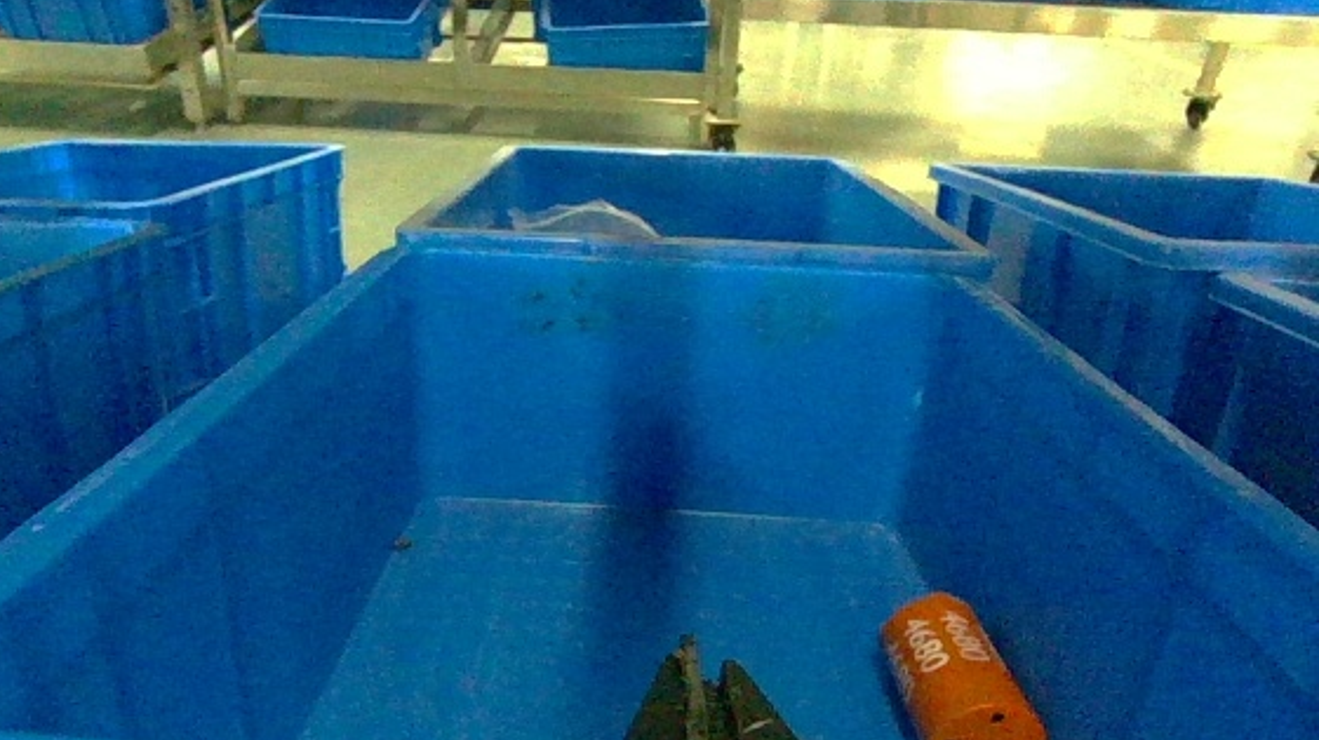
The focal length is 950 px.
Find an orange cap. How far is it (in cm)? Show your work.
Location: (965, 689)
Opposite edges: (911, 720), (1010, 670)
Apparent size = √((1010 − 911)² + (720 − 670)²) = 111 px
Physical size ≈ 4.3 cm
Depth = focal length × physical size / apparent size = 950 × 4.3 / 111 = 36.8 cm
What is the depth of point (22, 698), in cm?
19.9
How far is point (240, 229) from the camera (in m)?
0.742
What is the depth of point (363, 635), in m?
0.457
